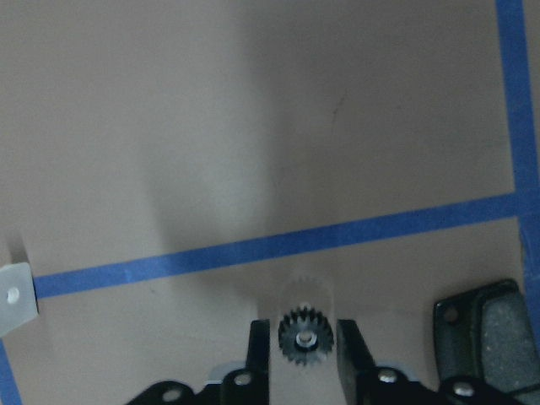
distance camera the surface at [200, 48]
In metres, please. 0.156 metres
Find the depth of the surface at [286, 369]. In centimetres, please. 17.8 centimetres
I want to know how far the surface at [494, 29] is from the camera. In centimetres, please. 15.1 centimetres
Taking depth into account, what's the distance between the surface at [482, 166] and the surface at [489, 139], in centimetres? 1.1 centimetres
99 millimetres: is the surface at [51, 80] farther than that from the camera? yes
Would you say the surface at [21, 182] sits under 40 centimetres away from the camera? yes
